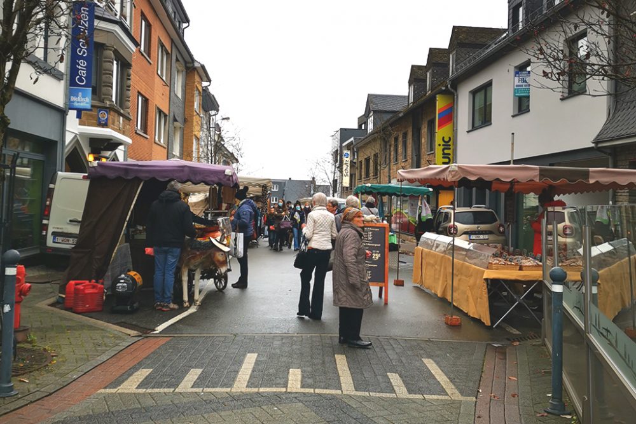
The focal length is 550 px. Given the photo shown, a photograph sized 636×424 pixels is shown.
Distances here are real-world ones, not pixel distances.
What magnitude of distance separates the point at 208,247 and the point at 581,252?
588 cm

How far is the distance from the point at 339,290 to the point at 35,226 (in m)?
9.82

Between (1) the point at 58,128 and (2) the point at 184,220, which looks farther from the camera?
(1) the point at 58,128

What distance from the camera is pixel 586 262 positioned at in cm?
408

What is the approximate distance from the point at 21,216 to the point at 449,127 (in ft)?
58.1

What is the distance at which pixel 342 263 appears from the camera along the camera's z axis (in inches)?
257

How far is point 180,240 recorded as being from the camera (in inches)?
327

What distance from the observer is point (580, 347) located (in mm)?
4344

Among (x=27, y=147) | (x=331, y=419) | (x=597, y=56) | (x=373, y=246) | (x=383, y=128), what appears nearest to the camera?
(x=331, y=419)

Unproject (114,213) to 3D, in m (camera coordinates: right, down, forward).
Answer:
(-3.27, 0.02, 8.79)

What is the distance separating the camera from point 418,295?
10359 millimetres

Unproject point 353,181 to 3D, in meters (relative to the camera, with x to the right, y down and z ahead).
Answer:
(3.54, -3.01, 53.91)

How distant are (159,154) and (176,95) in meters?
5.43

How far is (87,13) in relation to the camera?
1266cm

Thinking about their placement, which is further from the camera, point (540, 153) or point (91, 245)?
point (540, 153)

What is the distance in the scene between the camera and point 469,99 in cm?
2241

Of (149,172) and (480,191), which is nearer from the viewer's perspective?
(149,172)

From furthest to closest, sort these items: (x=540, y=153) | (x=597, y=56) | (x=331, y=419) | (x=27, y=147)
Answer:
1. (x=540, y=153)
2. (x=27, y=147)
3. (x=597, y=56)
4. (x=331, y=419)

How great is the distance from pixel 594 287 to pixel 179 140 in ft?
101

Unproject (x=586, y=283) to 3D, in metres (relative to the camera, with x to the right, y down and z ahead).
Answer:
(2.00, 0.54, 4.09)

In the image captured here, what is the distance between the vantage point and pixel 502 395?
5102mm

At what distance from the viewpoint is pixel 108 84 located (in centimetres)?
1678

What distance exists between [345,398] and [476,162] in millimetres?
18214
